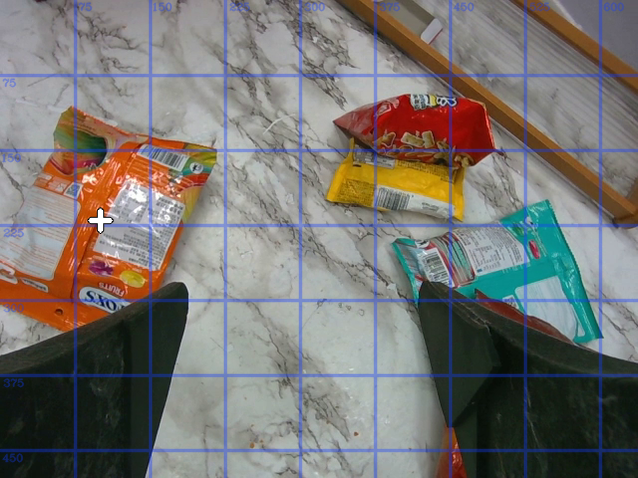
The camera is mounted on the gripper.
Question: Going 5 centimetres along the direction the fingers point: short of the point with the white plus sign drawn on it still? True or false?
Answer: true

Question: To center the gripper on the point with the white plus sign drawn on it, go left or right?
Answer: left

